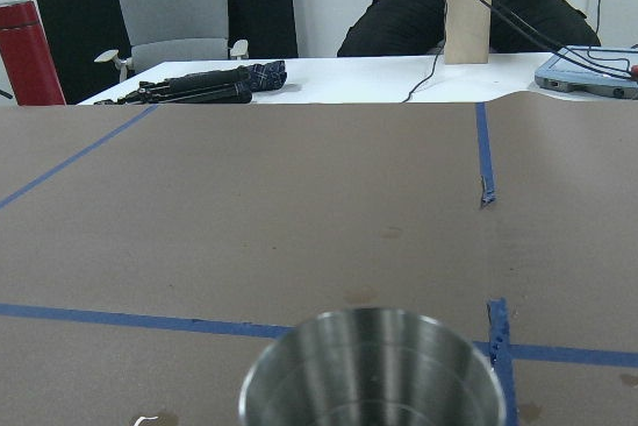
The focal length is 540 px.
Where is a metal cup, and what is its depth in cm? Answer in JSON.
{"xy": [372, 410], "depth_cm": 13.3}
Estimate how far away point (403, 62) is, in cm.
123.3
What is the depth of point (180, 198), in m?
0.450
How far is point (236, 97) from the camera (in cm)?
100.4
